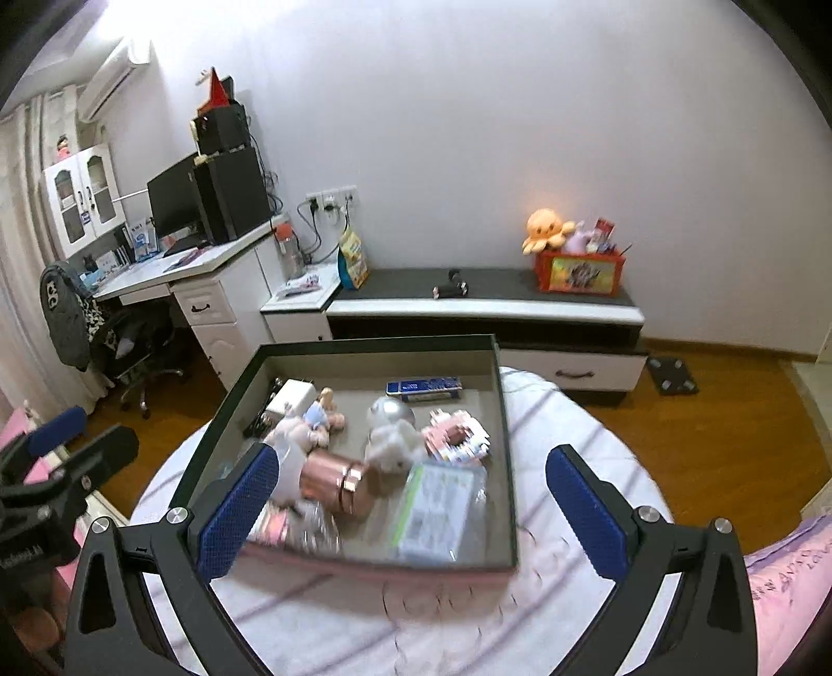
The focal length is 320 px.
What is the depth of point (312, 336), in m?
1.256
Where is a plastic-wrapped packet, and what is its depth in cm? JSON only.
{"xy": [440, 517], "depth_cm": 20.6}
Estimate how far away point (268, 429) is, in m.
0.328
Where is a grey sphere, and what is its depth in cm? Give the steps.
Location: (388, 409)
Edges: (368, 413), (412, 410)
Apparent span = √((412 - 368)² + (413 - 410)²) = 44 px
Real span ≈ 4.0 cm
Depth = focal length × real span / apparent span = 320 × 4.0 / 44 = 29.1 cm
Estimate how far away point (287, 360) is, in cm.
37.5
